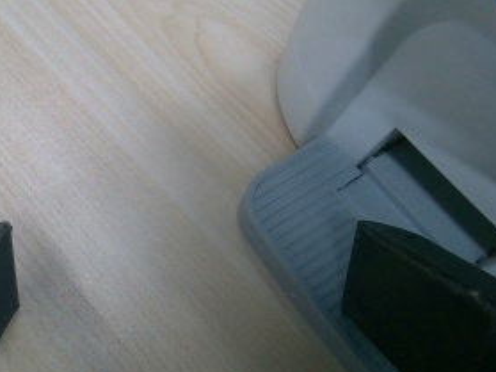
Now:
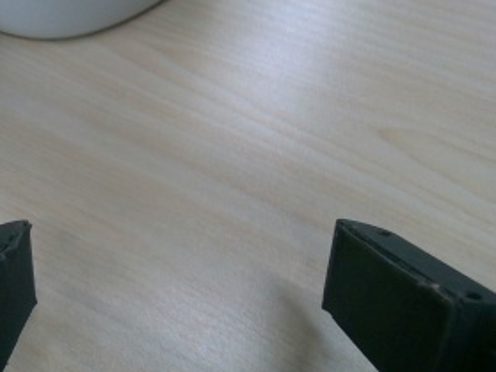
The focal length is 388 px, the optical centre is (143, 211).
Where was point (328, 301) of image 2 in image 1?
on the gripper
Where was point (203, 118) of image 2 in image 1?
out of view
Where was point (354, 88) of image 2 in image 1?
out of view
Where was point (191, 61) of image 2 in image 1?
out of view
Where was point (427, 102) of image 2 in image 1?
out of view
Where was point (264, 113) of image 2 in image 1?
out of view
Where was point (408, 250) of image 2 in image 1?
on the gripper
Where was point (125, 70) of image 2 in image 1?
out of view
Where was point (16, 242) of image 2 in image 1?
on the gripper
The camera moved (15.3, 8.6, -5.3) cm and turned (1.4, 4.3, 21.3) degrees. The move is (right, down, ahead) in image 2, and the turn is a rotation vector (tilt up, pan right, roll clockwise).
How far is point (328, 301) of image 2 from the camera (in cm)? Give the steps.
In image 1: it moves with the camera, so can't triangulate
Depth ~ 9.6 cm
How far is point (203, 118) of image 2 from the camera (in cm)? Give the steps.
In image 1: out of view, so can't triangulate
Depth ~ 15.1 cm
